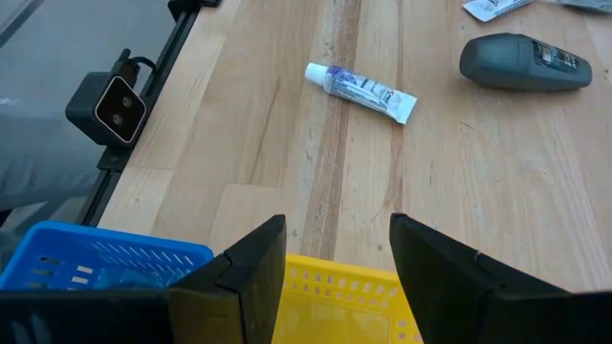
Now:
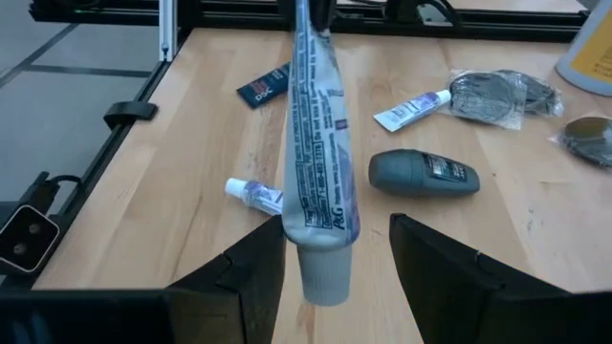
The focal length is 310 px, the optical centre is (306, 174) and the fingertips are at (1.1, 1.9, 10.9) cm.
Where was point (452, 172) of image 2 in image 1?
[563, 61]
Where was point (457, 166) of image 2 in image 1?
[568, 55]
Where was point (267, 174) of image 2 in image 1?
[345, 63]
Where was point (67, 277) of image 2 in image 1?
[157, 157]
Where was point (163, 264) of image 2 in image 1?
[245, 151]
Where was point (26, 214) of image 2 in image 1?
[119, 86]
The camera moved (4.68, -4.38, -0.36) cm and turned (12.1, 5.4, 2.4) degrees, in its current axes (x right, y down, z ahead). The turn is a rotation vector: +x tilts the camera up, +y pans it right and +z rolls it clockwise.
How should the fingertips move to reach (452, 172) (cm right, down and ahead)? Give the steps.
Same point in image 1: (563, 61)
Lens distortion: small
Corrected for the turn = (563, 61) rotated by (-12.1, -5.4, -2.4) degrees = (503, 127)
Disparity in x = 503 − 452 = 51 px
Pixels from centre = 503 − 306 = 197 px
Depth = (focal length × move right − pixels from centre × move ahead) ÷ disparity = (310 × 4.68 − 197 × (-0.36)) ÷ 51 = (1450.8 − (-70.92)) ÷ 51 = 1521.72 ÷ 51 = 29.8 cm
Right of the camera = (x − centre x) × depth ÷ focal length = (452 − 306) × 29.8 ÷ 310 = 14.0 cm
Down from the camera = (y − centre y) × depth ÷ focal length = (172 − 174) × 29.8 ÷ 310 = -0.2 cm
Offset = (right, down, depth) − fingertips = (14.0, -0.2, 29.8) − (1.1, 1.9, 10.9) = (12.9, -2.1, 18.9) cm
Between the fingers? no
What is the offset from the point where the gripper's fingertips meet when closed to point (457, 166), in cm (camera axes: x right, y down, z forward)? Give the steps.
Same point in image 1: (568, 55)
Lens distortion: small
Corrected for the turn = (568, 55) rotated by (-12.1, -5.4, -2.4) degrees = (506, 122)
Disparity in x = 506 − 457 = 49 px
Pixels from centre = 506 − 306 = 200 px
Depth = (focal length × move right − pixels from centre × move ahead) ÷ disparity = (310 × 4.68 − 200 × (-0.36)) ÷ 49 = (1450.8 − (-72)) ÷ 49 = 1522.8 ÷ 49 = 31.1 cm
Right of the camera = (x − centre x) × depth ÷ focal length = (457 − 306) × 31.1 ÷ 310 = 15.1 cm
Down from the camera = (y − centre y) × depth ÷ focal length = (166 − 174) × 31.1 ÷ 310 = -0.8 cm
Offset = (right, down, depth) − fingertips = (15.1, -0.8, 31.1) − (1.1, 1.9, 10.9) = (14.0, -2.7, 20.2) cm
Between the fingers? no
